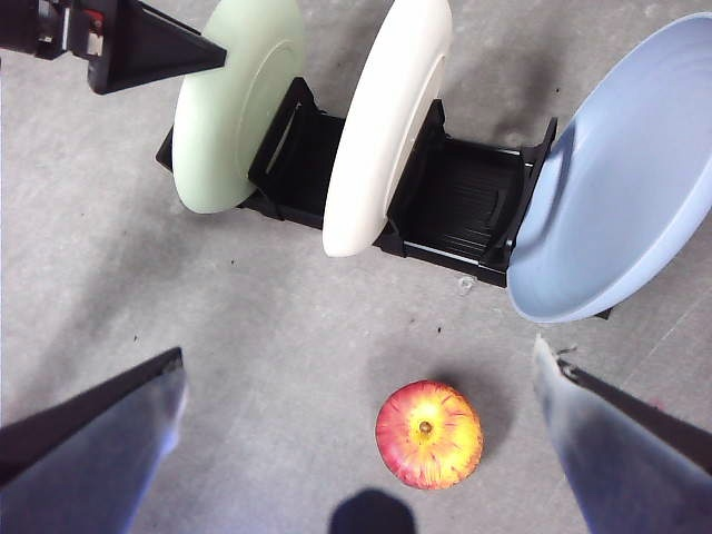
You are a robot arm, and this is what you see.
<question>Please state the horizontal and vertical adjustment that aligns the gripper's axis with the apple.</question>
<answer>Right by 4.2 centimetres; down by 14.7 centimetres</answer>
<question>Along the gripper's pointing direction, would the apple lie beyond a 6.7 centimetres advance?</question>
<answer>Yes</answer>
